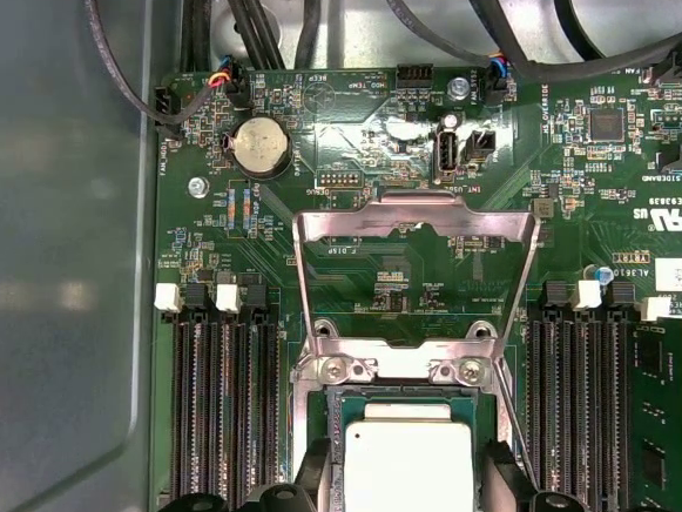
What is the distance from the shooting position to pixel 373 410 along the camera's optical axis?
0.15 meters

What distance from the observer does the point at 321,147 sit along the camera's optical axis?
0.559 feet

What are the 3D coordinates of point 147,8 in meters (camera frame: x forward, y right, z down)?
(0.171, -0.070, -0.089)

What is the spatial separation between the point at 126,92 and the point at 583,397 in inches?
7.01

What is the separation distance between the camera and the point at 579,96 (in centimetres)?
16.4

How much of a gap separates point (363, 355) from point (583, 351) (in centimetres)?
7.5

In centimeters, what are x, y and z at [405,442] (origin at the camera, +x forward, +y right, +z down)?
(14.8, 2.1, 6.0)

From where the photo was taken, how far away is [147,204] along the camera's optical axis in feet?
0.56

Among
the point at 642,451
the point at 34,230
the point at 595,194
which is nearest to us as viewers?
the point at 34,230

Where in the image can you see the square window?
(411, 221)

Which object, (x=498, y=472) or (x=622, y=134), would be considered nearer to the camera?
(x=498, y=472)

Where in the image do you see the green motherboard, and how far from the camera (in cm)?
(330, 135), 17.0 cm

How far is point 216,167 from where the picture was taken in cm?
17.3

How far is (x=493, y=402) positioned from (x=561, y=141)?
95 millimetres

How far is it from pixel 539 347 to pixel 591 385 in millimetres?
21

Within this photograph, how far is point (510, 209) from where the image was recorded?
0.16 metres

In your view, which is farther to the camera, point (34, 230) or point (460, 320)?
point (460, 320)

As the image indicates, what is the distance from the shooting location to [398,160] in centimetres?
16.8

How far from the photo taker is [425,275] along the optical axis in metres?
0.16
